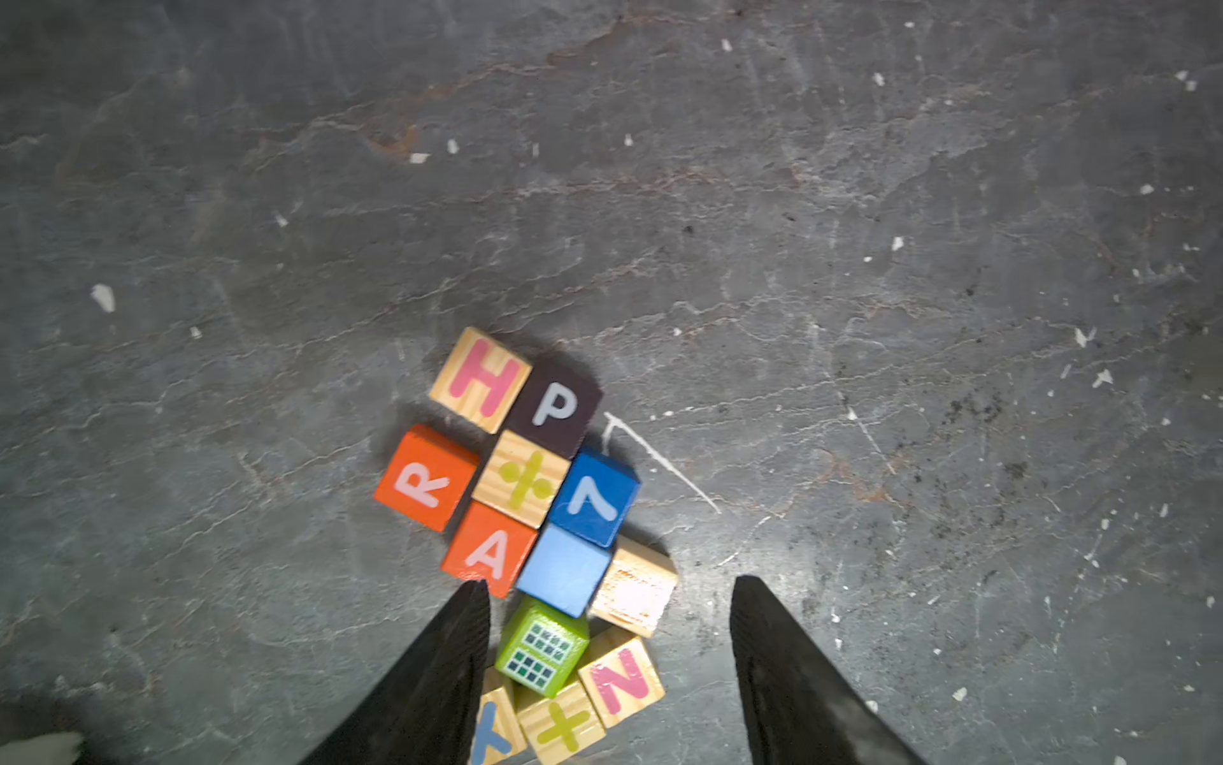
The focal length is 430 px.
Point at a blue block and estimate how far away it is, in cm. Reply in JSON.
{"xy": [567, 564], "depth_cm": 17.8}
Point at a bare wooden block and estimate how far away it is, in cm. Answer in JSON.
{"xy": [639, 580], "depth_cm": 18.2}
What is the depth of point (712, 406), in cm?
19.5
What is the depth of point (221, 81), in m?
0.163
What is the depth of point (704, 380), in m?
0.194
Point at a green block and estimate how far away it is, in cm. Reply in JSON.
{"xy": [545, 641], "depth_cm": 17.4}
